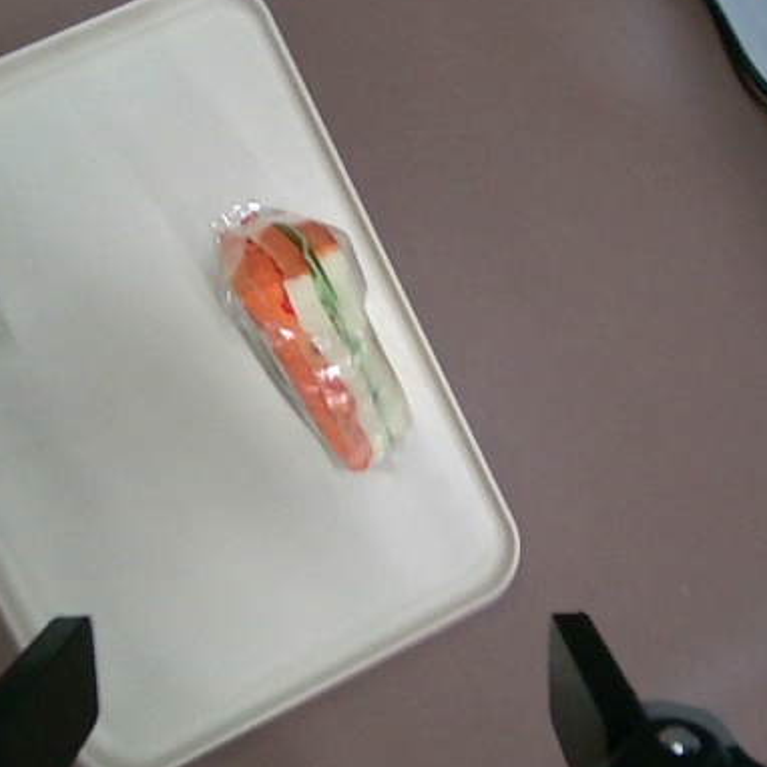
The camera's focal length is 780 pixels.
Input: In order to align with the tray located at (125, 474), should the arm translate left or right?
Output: My answer: left.
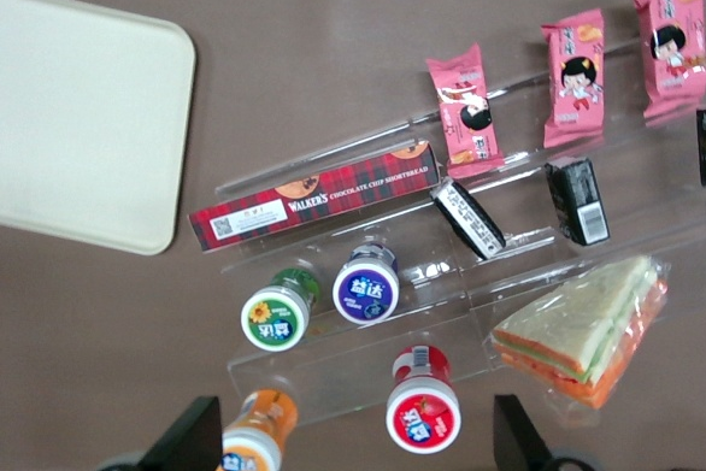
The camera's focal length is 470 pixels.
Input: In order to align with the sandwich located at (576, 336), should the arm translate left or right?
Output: My answer: right.
